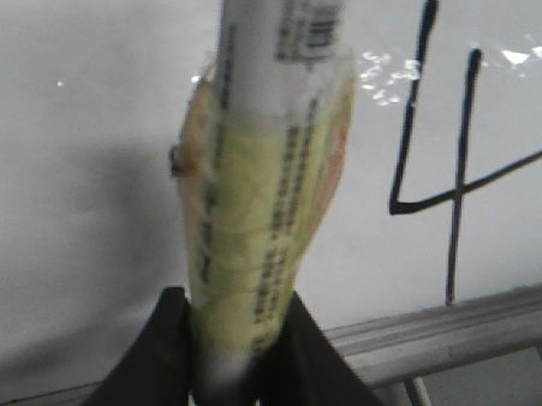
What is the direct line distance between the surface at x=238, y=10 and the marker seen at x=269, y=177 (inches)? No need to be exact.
1 inch.

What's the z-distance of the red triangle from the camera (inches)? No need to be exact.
Not in view.

